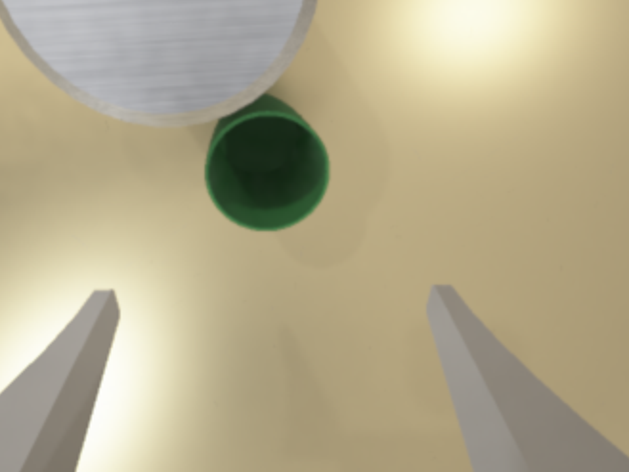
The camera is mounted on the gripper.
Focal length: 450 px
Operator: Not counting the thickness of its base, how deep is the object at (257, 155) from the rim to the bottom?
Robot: Approx. 61 mm
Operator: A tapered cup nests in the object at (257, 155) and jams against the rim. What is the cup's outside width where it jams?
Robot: Approx. 42 mm
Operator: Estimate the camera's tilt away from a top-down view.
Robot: Approx. 27°
